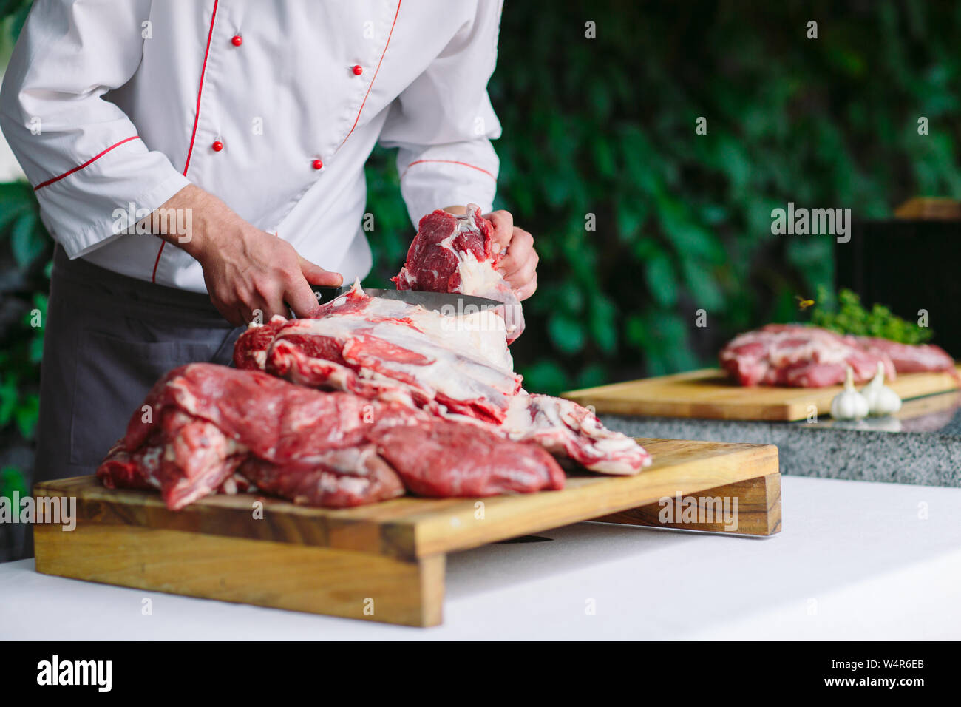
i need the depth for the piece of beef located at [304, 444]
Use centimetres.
130

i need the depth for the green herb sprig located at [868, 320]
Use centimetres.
248

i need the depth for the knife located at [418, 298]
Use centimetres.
157

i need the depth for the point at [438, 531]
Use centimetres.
122

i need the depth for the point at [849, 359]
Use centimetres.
222

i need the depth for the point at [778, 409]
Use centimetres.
197

